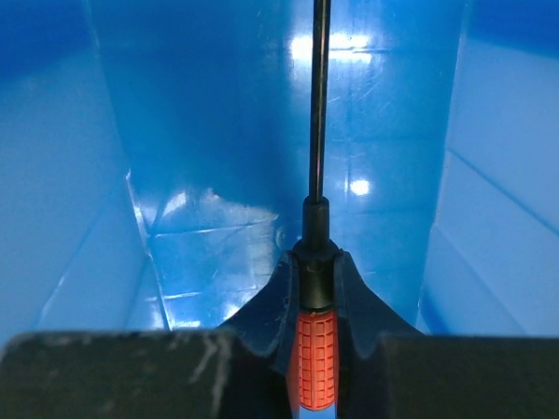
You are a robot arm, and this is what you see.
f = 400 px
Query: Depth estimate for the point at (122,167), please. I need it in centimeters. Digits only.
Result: 14.9
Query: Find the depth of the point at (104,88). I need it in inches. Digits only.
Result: 5.4
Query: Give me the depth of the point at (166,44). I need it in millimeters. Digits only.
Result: 134
